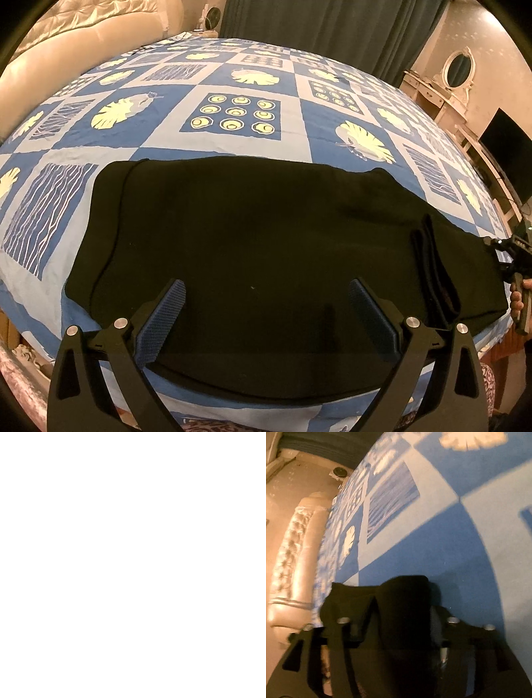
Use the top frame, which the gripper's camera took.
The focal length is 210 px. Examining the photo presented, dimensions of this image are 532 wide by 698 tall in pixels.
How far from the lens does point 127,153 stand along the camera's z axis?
21.0 centimetres

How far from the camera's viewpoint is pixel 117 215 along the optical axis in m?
0.131

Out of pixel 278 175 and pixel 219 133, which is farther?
pixel 219 133

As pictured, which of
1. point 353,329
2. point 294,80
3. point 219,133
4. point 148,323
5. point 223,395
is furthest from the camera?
point 294,80

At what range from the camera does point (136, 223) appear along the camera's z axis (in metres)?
0.134

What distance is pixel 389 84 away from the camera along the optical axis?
82.50 inches

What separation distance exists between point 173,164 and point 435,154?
70.0 cm

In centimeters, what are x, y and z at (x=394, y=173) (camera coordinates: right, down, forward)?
(21.8, -8.3, 29.1)

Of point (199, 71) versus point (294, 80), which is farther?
point (294, 80)

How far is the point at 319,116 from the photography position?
0.351 metres

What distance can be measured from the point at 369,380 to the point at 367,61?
3.274 m

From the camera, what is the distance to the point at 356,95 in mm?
546

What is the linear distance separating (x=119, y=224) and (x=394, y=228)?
26.3 cm

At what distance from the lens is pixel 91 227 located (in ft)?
0.404

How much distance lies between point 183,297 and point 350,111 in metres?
0.516

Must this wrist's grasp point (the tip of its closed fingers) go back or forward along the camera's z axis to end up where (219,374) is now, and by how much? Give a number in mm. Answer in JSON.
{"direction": "back", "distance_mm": 37}

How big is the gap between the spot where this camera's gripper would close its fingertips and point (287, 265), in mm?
20

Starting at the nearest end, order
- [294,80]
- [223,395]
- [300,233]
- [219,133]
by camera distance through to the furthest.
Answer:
[223,395] → [300,233] → [219,133] → [294,80]

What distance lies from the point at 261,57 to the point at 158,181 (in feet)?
2.608

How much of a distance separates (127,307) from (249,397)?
0.313ft

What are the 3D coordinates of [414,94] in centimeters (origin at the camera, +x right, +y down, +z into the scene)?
(195.2, -169.6, 174.8)

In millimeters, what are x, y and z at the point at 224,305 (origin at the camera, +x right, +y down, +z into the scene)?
(-26, 52, 119)

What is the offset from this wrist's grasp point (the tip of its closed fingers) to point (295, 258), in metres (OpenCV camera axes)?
(0.021, -0.009, 0.017)

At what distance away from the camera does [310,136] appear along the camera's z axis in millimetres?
291

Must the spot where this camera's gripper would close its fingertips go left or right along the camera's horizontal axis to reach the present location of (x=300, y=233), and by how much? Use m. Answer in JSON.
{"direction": "right", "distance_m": 0.028}

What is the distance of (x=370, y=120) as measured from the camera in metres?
0.420
